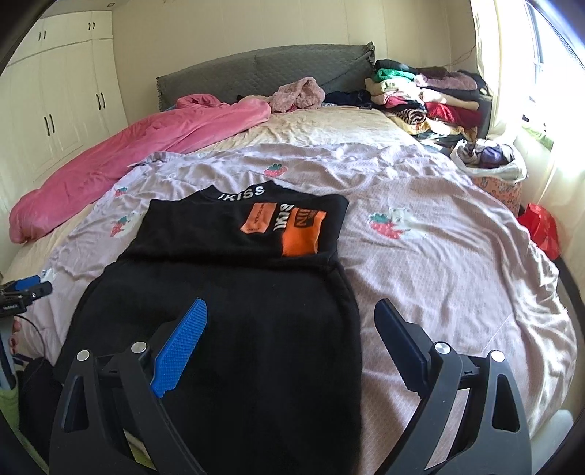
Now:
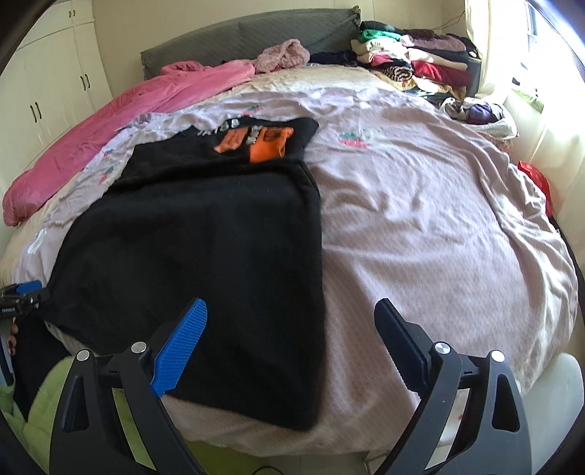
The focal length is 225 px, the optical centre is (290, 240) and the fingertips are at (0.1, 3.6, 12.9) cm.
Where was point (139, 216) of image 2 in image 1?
[165, 309]
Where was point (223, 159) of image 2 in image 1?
[252, 248]
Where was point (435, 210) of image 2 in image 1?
[461, 315]
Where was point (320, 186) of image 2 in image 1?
[358, 296]
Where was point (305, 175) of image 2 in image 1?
[344, 287]
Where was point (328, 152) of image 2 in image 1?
[361, 245]
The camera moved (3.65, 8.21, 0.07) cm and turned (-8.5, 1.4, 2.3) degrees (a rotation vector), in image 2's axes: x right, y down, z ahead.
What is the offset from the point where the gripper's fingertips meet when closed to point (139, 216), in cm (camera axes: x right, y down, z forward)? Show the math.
Same point in image 1: (165, 309)
Lens distortion: too large to triangulate
Estimated depth: about 23.0 cm
Right of the camera: about -18.6 cm
Down from the camera: about -2.9 cm
From the fingertips = (right, down, depth) - fingertips = (-18.6, -2.9, 23.0) - (0.1, 3.6, 12.9) = (-18.7, -6.5, 10.1) cm
Between the fingers? no
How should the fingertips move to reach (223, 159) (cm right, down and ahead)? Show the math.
Same point in image 1: (252, 248)
Lens distortion: too large to triangulate
Estimated depth: about 28.6 cm
Right of the camera: about -9.3 cm
Down from the camera: about -11.2 cm
From the fingertips = (right, down, depth) - fingertips = (-9.3, -11.2, 28.6) - (0.1, 3.6, 12.9) = (-9.4, -14.8, 15.7) cm
Between the fingers? no
